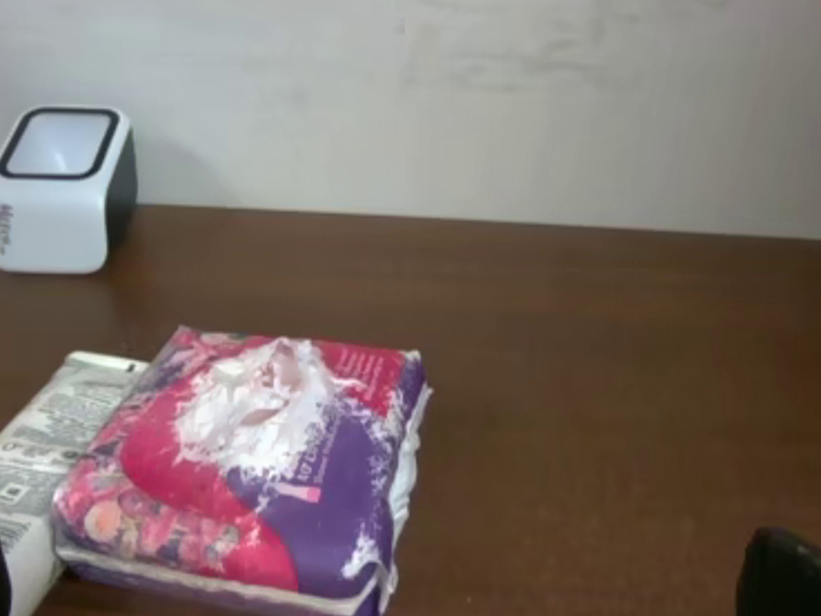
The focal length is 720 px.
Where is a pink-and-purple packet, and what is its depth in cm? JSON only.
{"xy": [232, 501], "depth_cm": 25.7}
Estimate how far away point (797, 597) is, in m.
0.082
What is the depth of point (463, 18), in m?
0.554
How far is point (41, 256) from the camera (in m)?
0.512
